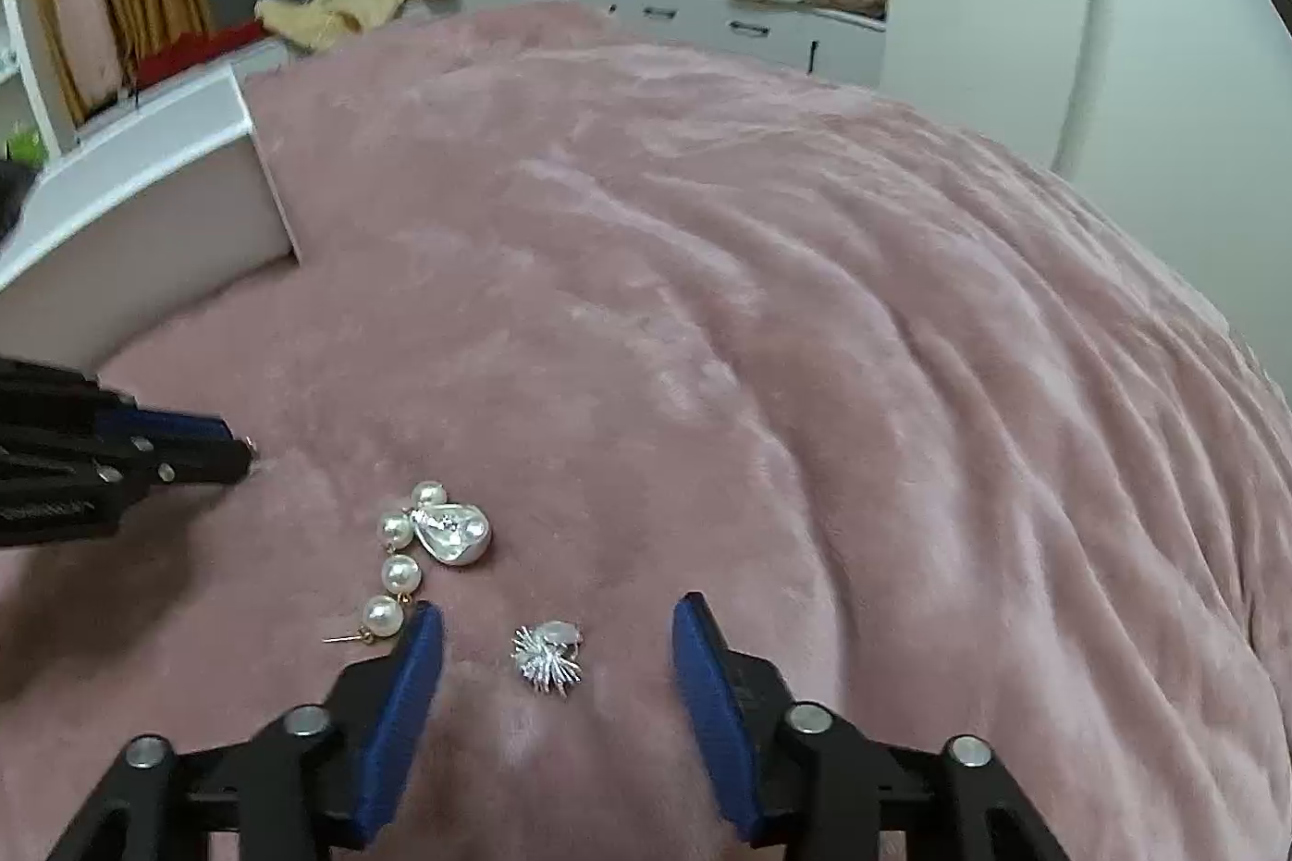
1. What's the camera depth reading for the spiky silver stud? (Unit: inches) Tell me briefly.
Estimated at 5.6 inches.
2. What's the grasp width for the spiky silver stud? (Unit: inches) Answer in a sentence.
It measures about 0.6 inches.
